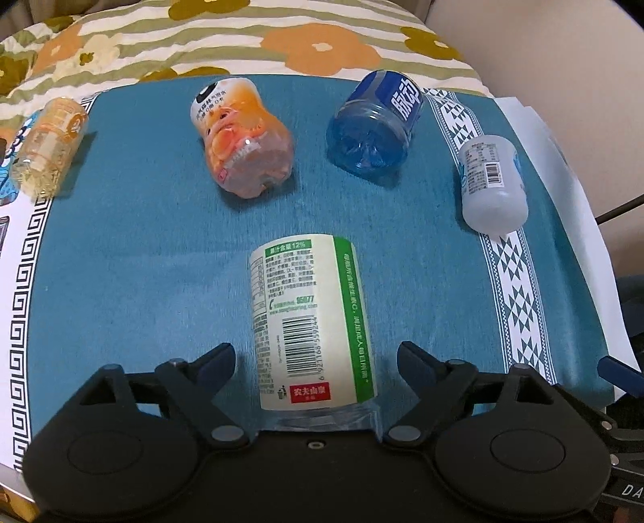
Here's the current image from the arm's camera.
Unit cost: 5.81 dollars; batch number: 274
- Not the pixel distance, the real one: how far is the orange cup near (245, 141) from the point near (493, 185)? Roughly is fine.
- ~18 centimetres
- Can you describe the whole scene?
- Several labelled plastic containers lie spread out on a blue surface with white patterned strips along its sides. A black two-fingered gripper reaches in from the bottom, around a container with a white and green label. Behind the mat is a striped fabric with orange and mustard flowers.
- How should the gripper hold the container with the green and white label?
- Gently, by its sides
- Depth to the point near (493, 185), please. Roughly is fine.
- ~20 centimetres
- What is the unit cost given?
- The unit cost is 5.81 dollars.
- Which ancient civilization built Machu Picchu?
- The Inca
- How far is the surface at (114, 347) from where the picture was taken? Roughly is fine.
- ~17 centimetres
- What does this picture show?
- A black gripper is positioned over several small bottles and containers lying on a blue mat with patterned borders.
